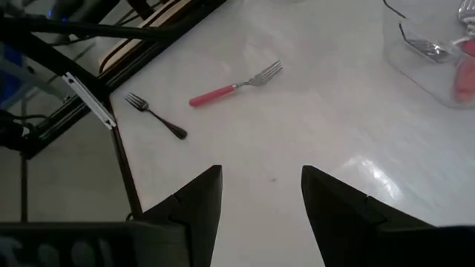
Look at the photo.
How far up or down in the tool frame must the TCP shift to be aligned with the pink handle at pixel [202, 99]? down: 47 millimeters
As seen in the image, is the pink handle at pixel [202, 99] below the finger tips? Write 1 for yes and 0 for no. 0
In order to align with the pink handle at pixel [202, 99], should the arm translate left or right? left
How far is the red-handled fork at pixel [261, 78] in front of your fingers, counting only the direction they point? 371 millimeters
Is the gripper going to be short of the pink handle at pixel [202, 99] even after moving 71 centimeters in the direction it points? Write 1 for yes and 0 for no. 0
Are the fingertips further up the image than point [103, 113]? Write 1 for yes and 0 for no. 0
